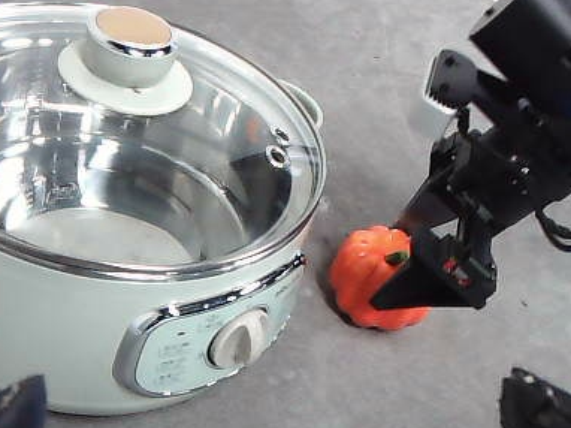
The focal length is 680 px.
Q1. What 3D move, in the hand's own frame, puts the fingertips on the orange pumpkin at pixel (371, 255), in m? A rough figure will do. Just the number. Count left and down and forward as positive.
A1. (-0.07, 0.10, 0.35)

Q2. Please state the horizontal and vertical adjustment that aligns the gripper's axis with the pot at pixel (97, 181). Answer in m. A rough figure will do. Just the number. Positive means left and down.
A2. (0.13, 0.05)

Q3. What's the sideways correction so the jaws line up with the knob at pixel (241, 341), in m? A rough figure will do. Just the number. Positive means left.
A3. 0.02

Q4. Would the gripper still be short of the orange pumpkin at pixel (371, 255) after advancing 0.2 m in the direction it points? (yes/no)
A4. yes

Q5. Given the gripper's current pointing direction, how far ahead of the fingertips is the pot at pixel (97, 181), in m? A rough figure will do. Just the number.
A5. 0.37

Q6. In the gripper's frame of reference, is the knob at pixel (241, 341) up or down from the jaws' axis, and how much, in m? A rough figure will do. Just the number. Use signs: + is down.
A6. 0.10

